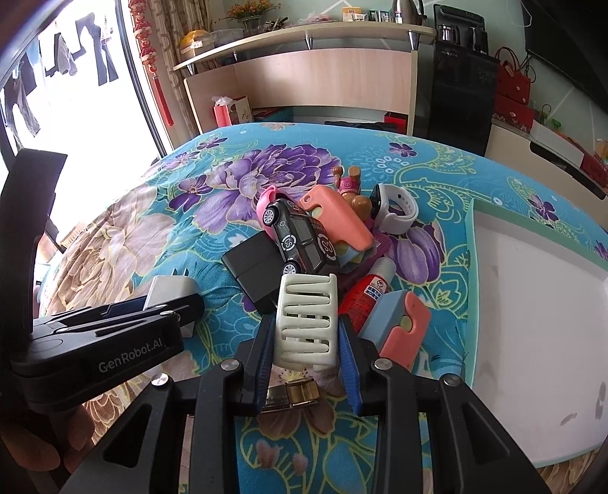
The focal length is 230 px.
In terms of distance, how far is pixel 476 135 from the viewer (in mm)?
799

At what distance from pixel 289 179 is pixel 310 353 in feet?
0.760

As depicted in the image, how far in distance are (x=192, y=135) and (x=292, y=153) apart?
1353 mm

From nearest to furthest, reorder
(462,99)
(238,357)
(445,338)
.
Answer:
(238,357), (445,338), (462,99)

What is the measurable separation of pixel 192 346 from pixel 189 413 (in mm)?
99

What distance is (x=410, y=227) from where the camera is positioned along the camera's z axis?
20.9cm

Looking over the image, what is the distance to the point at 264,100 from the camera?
4.408ft

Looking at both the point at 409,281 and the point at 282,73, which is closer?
the point at 409,281

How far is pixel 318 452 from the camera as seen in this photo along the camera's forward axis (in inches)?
3.95

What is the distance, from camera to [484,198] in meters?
0.219

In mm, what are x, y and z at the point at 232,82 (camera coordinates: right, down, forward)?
(-489, -1239, 1209)

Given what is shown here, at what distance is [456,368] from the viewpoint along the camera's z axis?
0.389 feet

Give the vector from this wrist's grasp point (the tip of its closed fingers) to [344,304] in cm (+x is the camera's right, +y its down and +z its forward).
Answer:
(2.6, -0.9, 1.7)

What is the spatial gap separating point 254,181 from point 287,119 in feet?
5.111

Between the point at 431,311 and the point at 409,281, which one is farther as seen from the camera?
the point at 409,281

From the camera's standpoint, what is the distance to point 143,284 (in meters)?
0.193

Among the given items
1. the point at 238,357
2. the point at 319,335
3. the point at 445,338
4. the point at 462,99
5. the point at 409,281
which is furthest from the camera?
the point at 462,99

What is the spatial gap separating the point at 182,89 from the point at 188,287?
1.511 metres

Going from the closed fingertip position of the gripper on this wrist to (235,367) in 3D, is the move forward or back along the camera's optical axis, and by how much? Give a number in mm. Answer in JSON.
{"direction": "back", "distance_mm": 56}

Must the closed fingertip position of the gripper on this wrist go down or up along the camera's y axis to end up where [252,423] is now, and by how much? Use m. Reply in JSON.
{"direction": "down", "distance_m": 0.063}

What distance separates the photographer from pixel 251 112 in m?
1.371

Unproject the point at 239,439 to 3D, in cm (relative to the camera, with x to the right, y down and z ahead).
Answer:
(-3.9, 10.9, 10.9)

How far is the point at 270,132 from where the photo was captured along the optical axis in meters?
0.396

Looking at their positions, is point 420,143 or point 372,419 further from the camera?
point 420,143

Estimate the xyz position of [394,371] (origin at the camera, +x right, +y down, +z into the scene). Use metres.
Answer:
(0.032, 0.039, 0.070)

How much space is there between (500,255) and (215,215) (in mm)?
309

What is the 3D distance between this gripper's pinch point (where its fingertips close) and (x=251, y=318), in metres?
0.051
